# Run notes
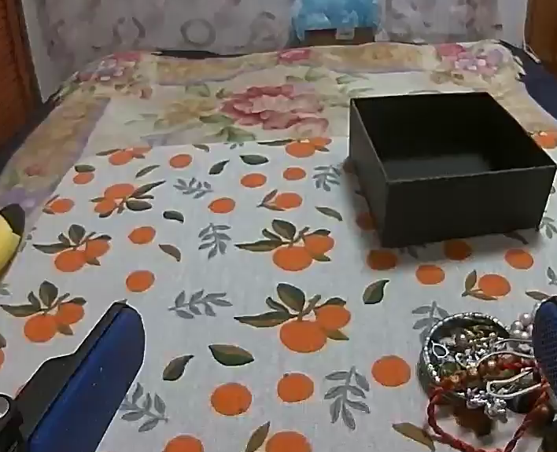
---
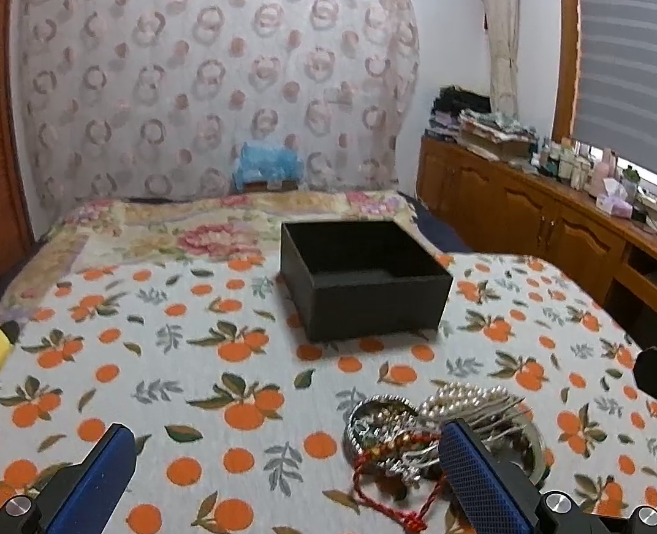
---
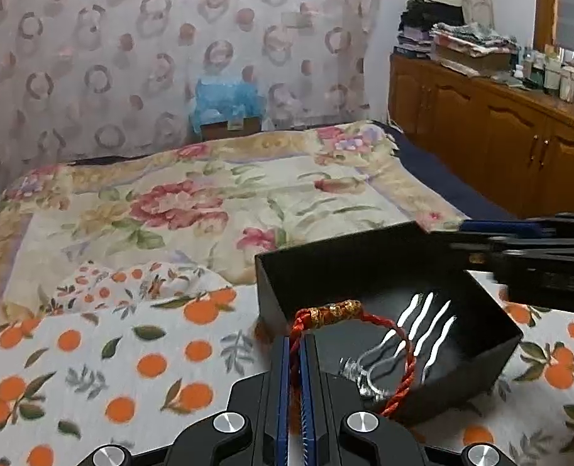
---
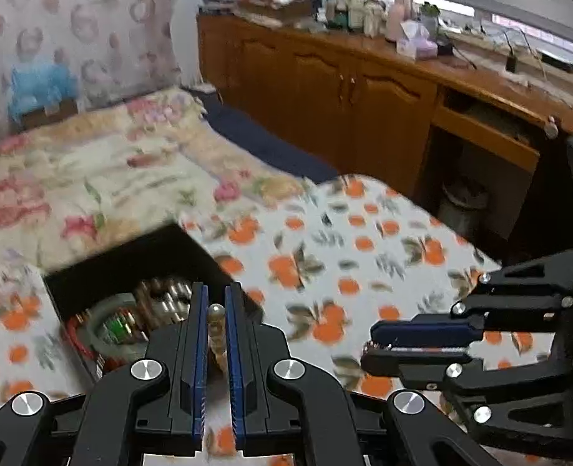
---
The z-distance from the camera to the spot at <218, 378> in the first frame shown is 0.26 m.
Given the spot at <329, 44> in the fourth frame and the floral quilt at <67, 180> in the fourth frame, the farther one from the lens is the spot at <329, 44> in the fourth frame.
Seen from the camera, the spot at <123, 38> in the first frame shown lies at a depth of 2.06 m.
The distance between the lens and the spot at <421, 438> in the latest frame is 0.06 m.
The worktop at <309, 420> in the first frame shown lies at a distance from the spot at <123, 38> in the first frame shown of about 2.20 m.
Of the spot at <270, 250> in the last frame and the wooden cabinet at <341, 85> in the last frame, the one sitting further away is the wooden cabinet at <341, 85> in the last frame.
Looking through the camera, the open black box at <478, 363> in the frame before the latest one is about 0.18 m away.
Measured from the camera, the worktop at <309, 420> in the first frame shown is 0.23 m away.
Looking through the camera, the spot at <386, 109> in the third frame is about 2.23 m away.
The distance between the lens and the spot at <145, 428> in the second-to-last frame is 0.21 m.
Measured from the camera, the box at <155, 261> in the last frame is 0.33 m away.
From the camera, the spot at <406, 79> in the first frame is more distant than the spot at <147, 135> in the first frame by 0.21 m.
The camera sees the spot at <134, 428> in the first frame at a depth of 0.24 m.
